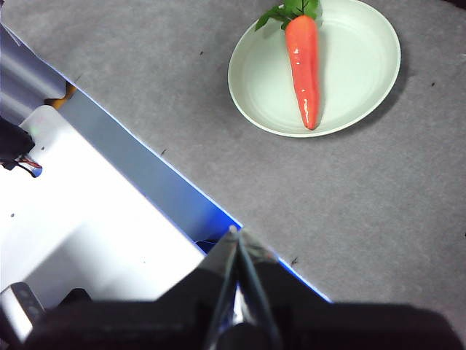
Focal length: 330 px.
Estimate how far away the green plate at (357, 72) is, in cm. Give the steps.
Real span ≈ 19.6 cm
Edges: (232, 99), (398, 41)
Span in pixels = √((398 - 232)² + (99 - 41)²) = 176 px
Distance from the camera = focal length · real span / span in pixels = 330 · 19.6 / 176 = 36.8 cm
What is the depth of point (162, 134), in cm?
44.0
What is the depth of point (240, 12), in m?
0.476
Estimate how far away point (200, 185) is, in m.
0.400
